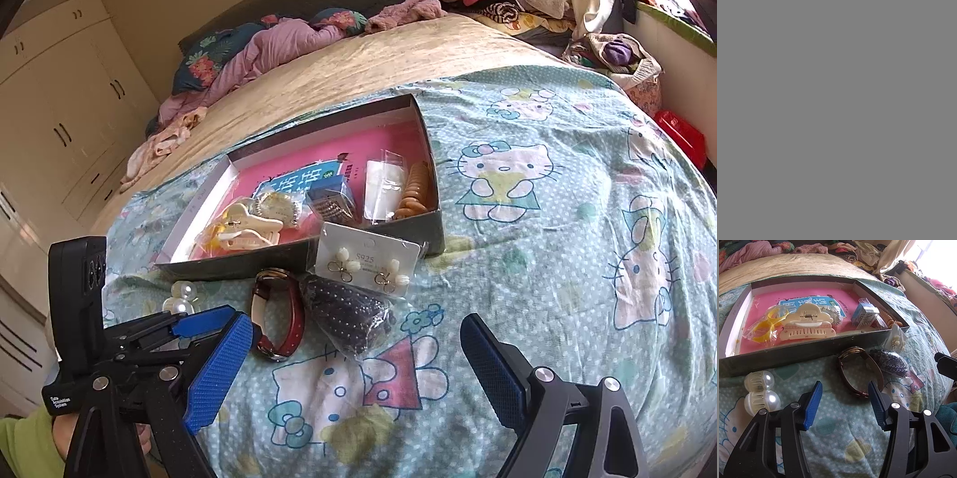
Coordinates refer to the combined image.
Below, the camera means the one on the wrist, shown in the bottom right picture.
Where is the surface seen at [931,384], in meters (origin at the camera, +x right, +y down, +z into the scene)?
(0.192, 0.055, 0.169)

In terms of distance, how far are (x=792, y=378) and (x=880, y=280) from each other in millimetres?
1611

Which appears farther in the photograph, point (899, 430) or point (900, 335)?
point (900, 335)

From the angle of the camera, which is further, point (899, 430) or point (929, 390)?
point (929, 390)

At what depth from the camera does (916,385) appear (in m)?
0.16

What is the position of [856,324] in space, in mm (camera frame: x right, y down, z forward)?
(30, -59, 184)

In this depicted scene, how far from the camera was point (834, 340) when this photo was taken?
11.8cm

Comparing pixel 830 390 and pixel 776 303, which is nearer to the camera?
pixel 830 390

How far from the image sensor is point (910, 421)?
0.06 meters

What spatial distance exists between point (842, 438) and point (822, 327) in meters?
0.13

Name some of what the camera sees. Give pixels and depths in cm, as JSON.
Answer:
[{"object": "watch", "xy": [859, 372], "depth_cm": 15.4}]

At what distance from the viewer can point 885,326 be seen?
185 millimetres

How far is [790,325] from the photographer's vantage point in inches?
4.77

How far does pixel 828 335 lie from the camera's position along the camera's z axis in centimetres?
15.0

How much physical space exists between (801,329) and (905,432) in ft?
0.47

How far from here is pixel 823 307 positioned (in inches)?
6.45

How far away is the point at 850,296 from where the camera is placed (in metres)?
0.27

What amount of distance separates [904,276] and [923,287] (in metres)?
0.38
